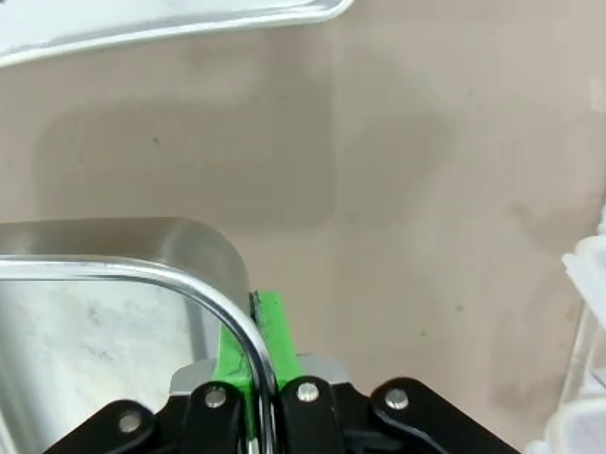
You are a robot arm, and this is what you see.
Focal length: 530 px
Is it more than 0.1 m from the camera to pixel column 418, row 31?
Answer:
Yes
distance camera pixel column 552, row 181
Round it.
Answer:
0.28 m
Need depth of pixel column 195, row 58 from the camera. Round it.
Answer:
0.26 m
Please estimate how far pixel column 552, row 181 lies from pixel column 261, row 138. Round it.
Answer:
0.16 m
